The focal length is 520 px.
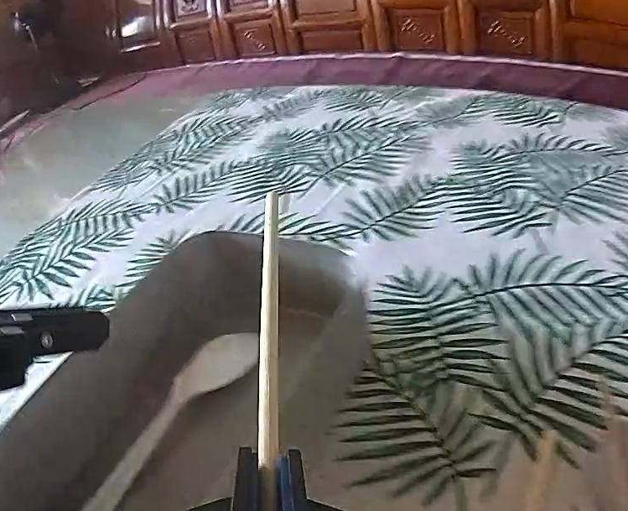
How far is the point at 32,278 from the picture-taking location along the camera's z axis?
0.416 m

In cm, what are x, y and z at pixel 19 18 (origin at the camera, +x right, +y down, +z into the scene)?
(-96.9, -86.1, 143.8)

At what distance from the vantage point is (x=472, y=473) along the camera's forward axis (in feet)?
0.681

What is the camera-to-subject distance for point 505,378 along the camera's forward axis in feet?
0.813

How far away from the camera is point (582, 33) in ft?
3.194

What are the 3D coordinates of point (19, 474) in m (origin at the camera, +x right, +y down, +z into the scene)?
(-0.141, 0.101, 0.202)

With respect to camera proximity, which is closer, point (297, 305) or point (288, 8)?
point (297, 305)

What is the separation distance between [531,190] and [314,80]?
77.9cm

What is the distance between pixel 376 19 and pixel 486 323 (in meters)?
1.133

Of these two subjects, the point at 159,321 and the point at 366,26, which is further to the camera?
the point at 366,26

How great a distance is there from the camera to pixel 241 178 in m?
0.485

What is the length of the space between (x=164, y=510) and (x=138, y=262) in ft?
0.750

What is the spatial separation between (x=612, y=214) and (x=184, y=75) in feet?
4.254

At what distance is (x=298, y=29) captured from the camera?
1.325 m

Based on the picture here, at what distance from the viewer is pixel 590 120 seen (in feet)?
1.603

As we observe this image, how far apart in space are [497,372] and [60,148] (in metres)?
0.719

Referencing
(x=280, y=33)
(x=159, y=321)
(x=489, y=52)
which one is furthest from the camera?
(x=280, y=33)

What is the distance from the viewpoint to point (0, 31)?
150.7 cm

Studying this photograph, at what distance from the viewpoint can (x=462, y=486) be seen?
20.4 cm

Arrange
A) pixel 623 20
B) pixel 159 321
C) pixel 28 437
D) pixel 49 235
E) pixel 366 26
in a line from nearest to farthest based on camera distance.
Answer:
pixel 28 437 < pixel 159 321 < pixel 49 235 < pixel 623 20 < pixel 366 26

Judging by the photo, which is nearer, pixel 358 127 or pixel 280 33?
pixel 358 127

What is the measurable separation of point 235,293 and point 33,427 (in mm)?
147

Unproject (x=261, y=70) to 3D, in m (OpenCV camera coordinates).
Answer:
(-0.124, -0.471, 1.243)
